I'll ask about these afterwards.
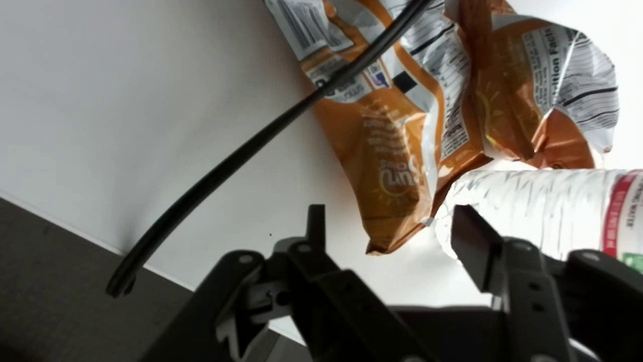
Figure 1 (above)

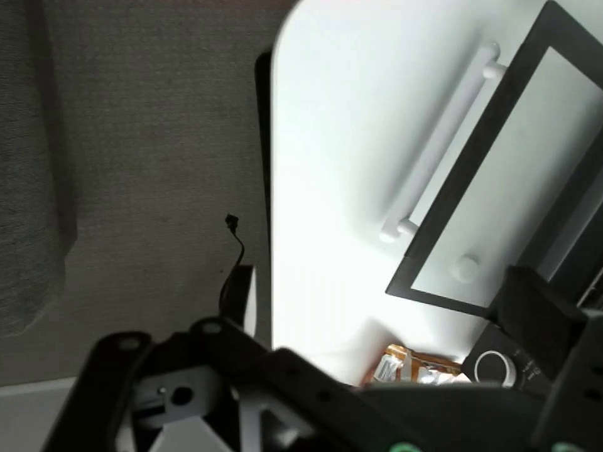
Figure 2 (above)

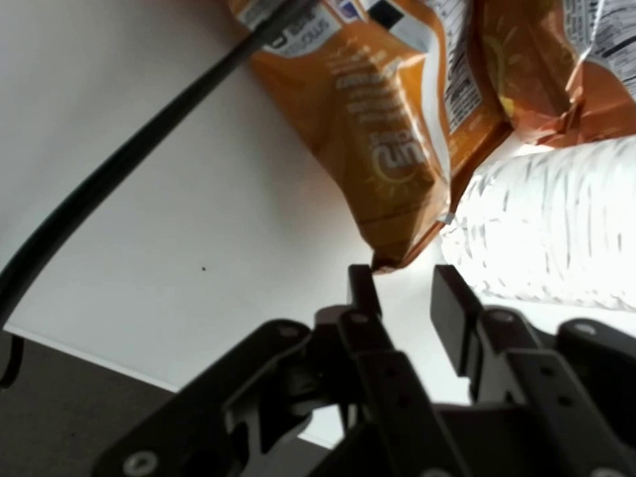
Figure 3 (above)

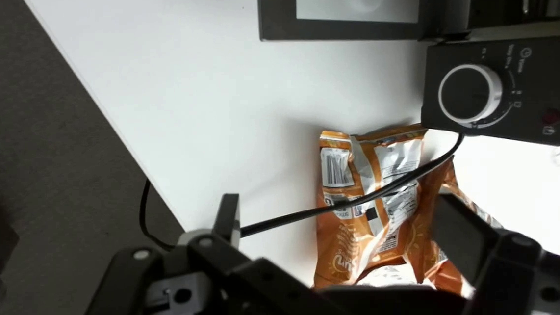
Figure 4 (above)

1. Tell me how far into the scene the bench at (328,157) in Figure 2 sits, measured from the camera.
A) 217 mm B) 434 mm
B
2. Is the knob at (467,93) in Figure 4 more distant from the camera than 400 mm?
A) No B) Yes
A
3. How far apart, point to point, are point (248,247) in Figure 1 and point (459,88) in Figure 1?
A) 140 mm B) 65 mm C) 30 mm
A
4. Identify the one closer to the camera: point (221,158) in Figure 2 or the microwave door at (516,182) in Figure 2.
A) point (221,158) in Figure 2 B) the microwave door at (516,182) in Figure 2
B
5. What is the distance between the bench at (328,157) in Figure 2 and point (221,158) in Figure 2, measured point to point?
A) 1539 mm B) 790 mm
B
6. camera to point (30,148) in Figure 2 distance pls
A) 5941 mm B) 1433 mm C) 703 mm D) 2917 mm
C
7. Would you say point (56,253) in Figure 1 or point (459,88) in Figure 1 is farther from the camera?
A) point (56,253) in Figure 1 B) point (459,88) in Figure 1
A
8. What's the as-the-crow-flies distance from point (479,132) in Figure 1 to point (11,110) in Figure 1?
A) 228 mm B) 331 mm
A
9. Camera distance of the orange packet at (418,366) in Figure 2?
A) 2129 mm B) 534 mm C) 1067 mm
B
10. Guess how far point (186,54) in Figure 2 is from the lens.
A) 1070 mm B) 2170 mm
A
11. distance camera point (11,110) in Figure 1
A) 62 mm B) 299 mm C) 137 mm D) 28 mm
C
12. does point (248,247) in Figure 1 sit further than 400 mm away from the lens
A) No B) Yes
A
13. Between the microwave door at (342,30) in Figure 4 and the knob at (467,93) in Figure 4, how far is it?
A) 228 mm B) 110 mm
B
